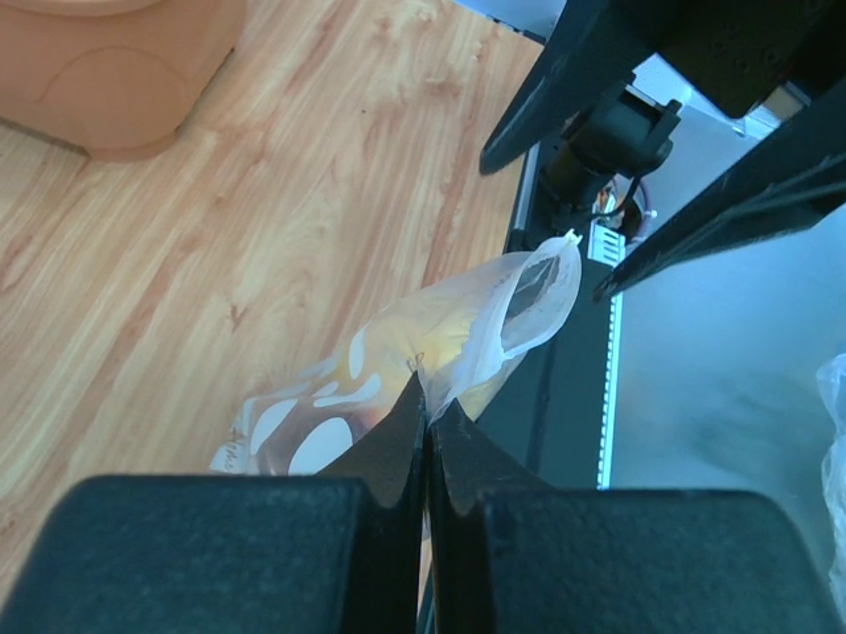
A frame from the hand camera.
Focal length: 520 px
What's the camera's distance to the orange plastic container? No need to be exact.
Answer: 34 cm.
